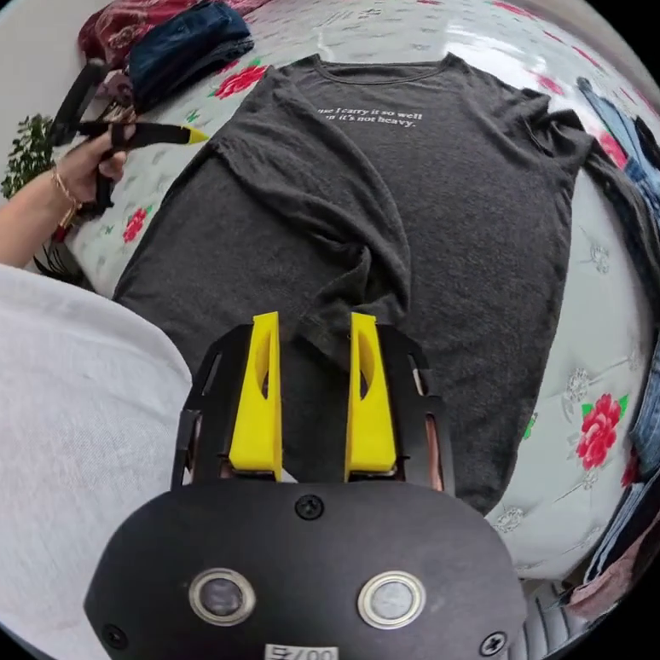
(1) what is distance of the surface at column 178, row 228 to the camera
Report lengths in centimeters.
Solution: 29 centimeters.
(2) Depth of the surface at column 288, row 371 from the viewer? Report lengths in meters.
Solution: 0.22 meters.
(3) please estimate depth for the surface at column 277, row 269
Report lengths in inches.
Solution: 9 inches.
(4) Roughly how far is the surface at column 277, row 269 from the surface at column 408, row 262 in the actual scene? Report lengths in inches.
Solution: 5 inches.
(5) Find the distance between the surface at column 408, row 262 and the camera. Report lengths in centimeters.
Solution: 20 centimeters.
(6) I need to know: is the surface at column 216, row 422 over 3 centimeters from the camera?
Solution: Yes.
